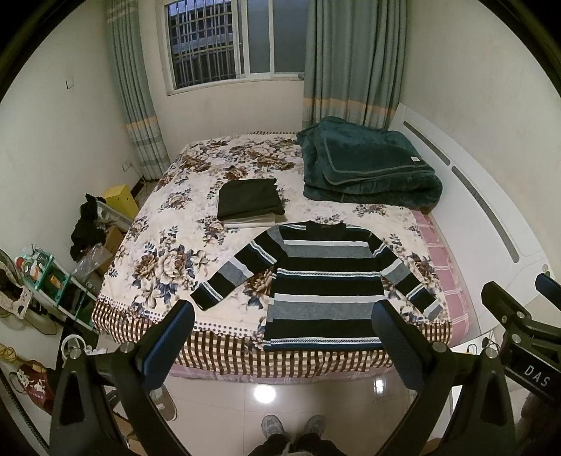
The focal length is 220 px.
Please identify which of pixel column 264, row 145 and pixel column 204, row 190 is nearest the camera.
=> Pixel column 204, row 190
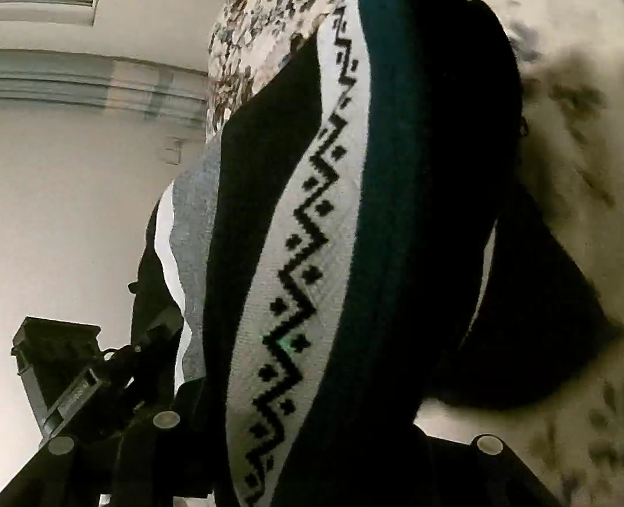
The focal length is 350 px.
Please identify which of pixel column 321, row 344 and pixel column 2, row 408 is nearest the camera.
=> Pixel column 321, row 344
